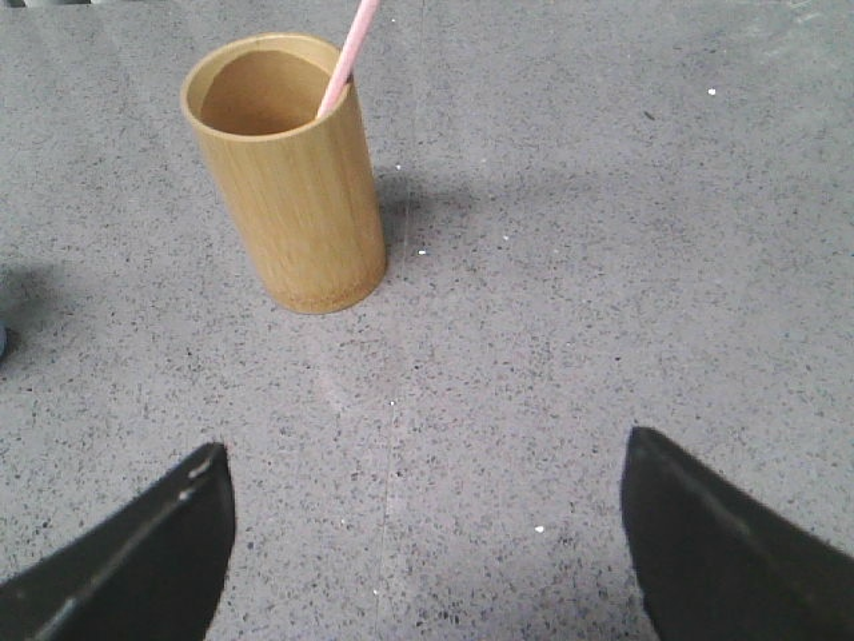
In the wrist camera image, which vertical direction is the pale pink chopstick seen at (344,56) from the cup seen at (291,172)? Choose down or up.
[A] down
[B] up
B
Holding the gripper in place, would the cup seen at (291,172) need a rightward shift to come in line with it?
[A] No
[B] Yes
B
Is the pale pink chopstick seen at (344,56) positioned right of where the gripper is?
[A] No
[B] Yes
A
